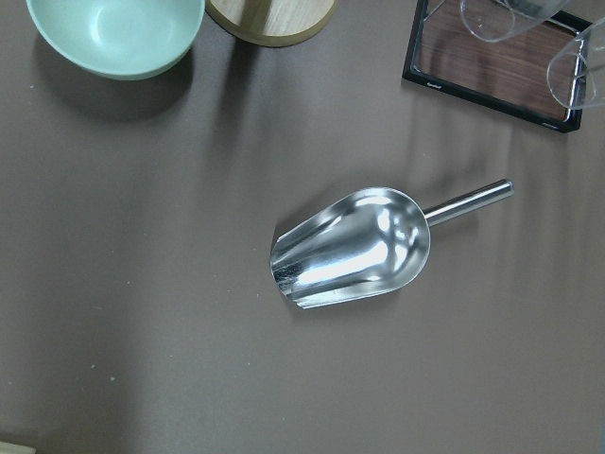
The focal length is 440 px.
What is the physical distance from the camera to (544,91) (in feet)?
1.622

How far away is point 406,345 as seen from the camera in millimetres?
439

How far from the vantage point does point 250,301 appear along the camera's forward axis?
0.407 meters

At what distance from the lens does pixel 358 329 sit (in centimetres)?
42.9

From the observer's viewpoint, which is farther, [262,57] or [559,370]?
[559,370]

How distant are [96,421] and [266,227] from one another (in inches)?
8.69

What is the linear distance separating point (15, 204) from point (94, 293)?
0.099 metres

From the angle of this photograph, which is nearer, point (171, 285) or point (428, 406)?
point (171, 285)

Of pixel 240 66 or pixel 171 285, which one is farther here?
pixel 240 66

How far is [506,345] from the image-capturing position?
1.526 ft

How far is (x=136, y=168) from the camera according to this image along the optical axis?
1.287ft

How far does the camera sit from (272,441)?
1.321 ft

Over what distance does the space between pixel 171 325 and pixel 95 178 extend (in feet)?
0.479

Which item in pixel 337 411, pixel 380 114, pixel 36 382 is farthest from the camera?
pixel 380 114

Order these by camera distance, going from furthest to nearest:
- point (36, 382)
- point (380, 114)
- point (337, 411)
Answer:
1. point (380, 114)
2. point (337, 411)
3. point (36, 382)

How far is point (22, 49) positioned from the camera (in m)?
0.377

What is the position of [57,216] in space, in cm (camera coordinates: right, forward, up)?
(-21.1, 37.5, 0.8)

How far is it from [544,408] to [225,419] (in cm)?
33.9

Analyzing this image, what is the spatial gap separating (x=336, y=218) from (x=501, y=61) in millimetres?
270

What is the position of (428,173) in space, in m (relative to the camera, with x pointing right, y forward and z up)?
(0.131, 0.459, 0.055)

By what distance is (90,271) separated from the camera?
0.378 meters

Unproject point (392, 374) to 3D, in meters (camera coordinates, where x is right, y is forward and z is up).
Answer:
(0.088, 0.434, -0.147)

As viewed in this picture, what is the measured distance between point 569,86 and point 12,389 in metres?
0.619
